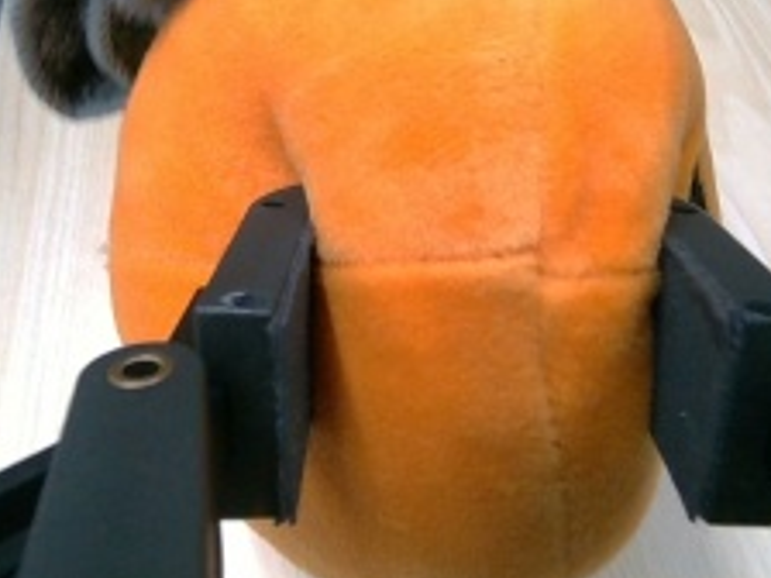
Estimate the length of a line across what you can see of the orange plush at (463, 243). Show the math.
Actual size: about 7.2 cm
Edge pixels: (115, 183), (654, 276)
Size in pixels = sqrt((654 - 115)^2 + (276 - 183)^2) = 547 px
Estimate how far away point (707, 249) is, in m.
0.082
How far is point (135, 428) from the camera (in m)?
0.059
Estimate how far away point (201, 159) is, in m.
0.096
